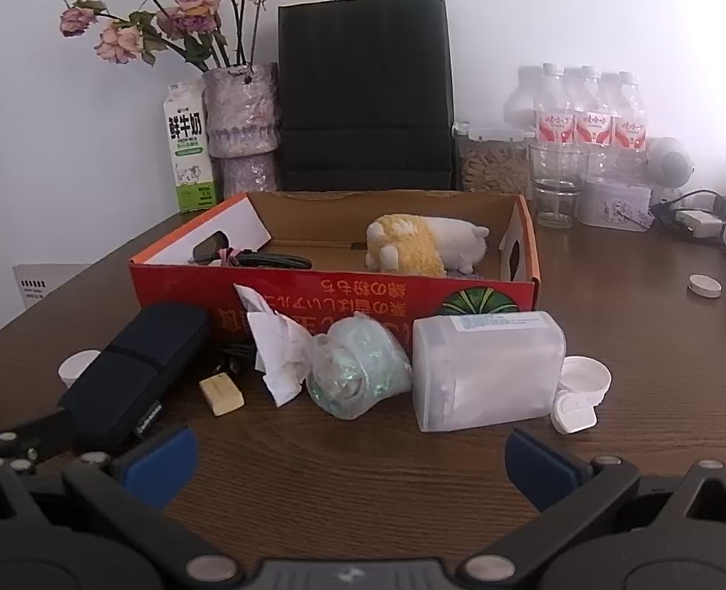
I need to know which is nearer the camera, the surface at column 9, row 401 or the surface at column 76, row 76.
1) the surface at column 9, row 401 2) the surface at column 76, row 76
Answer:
1) the surface at column 9, row 401
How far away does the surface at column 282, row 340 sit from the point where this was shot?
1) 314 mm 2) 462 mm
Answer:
1) 314 mm
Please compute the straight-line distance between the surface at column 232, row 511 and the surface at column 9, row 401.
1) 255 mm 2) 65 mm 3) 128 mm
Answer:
1) 255 mm
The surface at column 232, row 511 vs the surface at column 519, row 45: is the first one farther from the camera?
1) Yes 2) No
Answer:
2) No
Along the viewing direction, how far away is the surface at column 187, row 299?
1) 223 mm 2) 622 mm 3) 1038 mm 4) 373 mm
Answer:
4) 373 mm
